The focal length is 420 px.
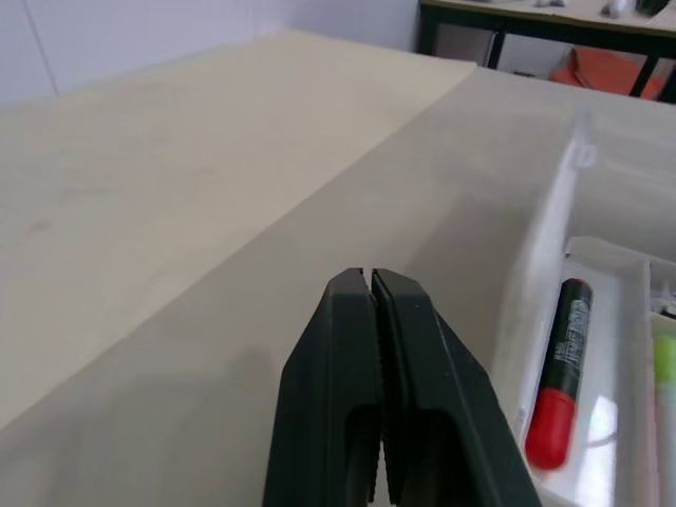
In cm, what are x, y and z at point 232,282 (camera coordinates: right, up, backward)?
(-6.0, -1.5, -23.8)

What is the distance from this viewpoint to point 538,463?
0.157 metres

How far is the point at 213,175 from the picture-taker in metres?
0.329

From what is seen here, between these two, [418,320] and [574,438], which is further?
[574,438]

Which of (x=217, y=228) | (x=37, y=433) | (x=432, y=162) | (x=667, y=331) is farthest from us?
(x=432, y=162)

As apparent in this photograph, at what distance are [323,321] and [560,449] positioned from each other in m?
0.137

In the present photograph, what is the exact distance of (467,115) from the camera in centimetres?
45.7

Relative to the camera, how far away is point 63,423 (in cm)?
16.8

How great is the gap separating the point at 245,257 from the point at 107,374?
0.324ft

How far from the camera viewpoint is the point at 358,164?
353mm

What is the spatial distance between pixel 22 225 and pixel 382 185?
25.2cm

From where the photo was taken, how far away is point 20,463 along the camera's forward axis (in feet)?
0.511

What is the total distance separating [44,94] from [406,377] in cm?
48.6

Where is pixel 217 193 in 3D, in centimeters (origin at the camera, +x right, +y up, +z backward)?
(-9.0, 4.6, -30.8)

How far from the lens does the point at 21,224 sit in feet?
0.882

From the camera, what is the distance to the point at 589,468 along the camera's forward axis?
0.529 feet

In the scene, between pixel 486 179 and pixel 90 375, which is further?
pixel 486 179

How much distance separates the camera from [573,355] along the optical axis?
0.189 meters

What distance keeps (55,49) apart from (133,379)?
38.1 centimetres

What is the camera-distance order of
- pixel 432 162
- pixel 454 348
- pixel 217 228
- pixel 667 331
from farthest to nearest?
pixel 432 162, pixel 217 228, pixel 667 331, pixel 454 348

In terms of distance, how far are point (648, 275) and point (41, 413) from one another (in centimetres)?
31.9

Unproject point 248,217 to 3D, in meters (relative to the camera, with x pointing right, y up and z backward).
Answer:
(-0.062, 0.027, -0.287)

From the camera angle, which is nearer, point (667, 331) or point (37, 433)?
point (37, 433)
